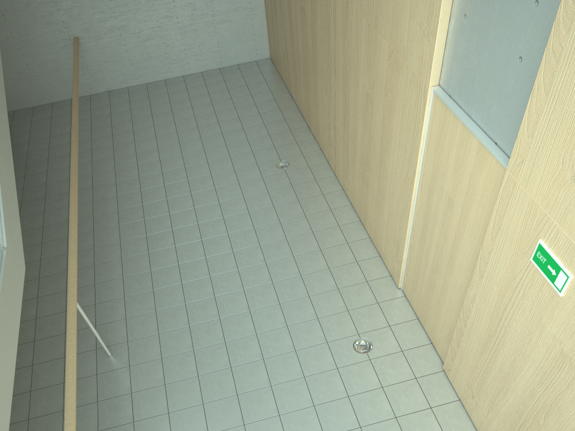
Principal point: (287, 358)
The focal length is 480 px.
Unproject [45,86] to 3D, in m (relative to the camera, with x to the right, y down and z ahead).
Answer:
(-4.00, -4.49, 7.89)

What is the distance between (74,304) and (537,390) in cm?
361

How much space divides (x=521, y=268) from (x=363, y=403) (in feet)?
6.05

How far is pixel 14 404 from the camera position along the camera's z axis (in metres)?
4.56

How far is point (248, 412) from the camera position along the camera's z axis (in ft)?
14.1

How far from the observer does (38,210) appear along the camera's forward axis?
6338 mm

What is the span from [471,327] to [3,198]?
3606mm

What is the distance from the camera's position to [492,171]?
2923 millimetres

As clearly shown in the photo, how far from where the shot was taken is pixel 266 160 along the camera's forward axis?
6.57 metres

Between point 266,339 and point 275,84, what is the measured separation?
17.3ft

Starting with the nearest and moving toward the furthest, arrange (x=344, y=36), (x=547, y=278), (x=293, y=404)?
(x=547, y=278), (x=293, y=404), (x=344, y=36)

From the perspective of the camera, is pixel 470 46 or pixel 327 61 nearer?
pixel 470 46

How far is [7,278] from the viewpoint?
323cm

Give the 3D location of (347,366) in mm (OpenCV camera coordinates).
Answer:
(569, 75, 4495)

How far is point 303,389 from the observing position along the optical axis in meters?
4.39

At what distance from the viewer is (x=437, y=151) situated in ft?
11.5

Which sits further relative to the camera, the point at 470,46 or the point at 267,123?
the point at 267,123

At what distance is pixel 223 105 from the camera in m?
7.56

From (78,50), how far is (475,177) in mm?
6951

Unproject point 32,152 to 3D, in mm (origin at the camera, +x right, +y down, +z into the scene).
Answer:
(-3855, -3103, 7206)

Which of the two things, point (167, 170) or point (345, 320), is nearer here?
point (345, 320)

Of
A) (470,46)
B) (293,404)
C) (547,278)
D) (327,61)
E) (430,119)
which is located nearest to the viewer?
(547,278)

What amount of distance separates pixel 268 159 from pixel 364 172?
1.97m
